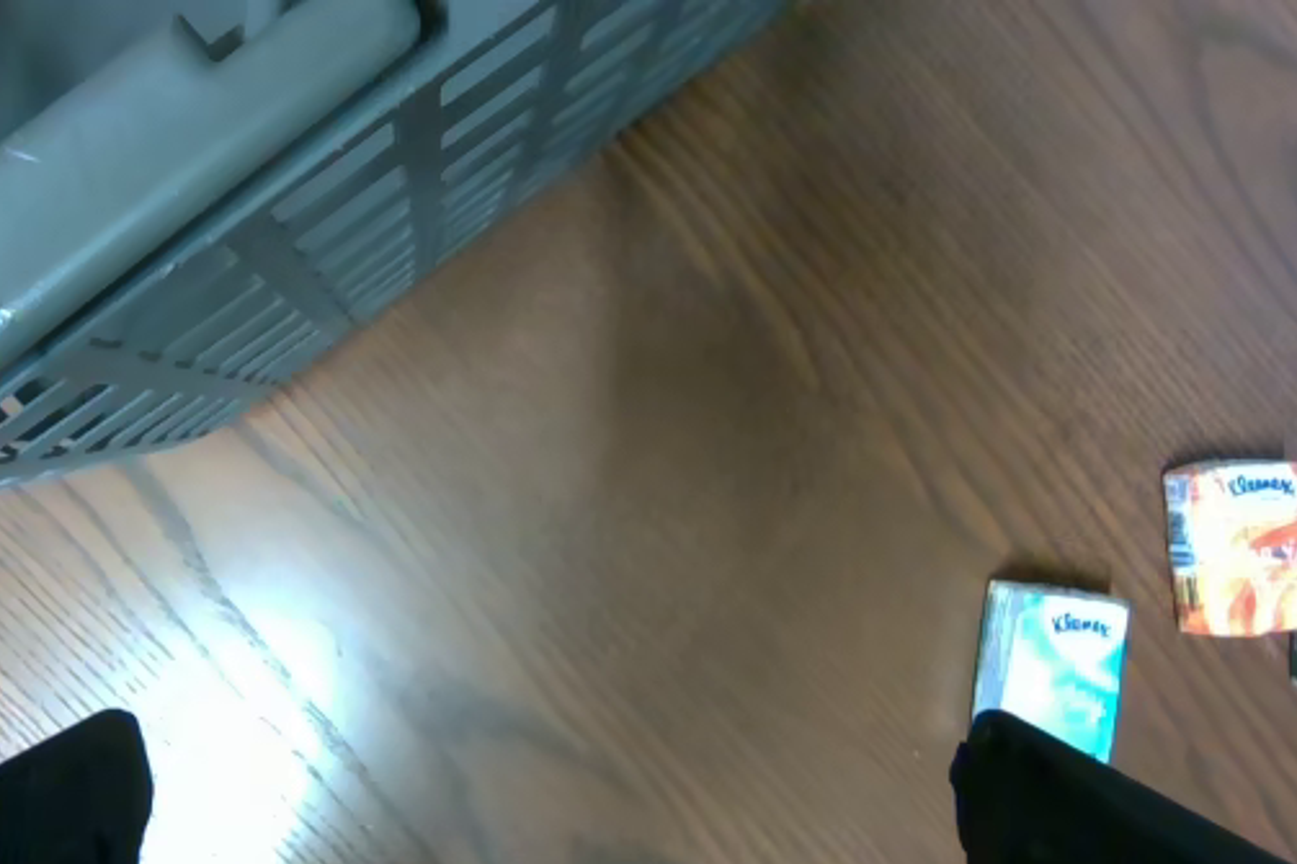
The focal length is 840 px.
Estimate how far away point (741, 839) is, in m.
0.362
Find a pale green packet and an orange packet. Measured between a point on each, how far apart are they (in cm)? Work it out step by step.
Pale green packet: at (1050, 630), depth ≈ 34.4 cm
Orange packet: at (1241, 501), depth ≈ 35.5 cm
Gap across the image ≈ 10.4 cm
Depth gap = 35.5 - 34.4 = 1.1 cm
Distance = √(gap across the image² + depth gap²) = √(10.4² + 1.1²) = 10.5 cm
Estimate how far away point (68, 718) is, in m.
0.338
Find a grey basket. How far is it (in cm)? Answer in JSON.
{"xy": [140, 248], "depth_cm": 11.5}
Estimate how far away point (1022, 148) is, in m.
0.381
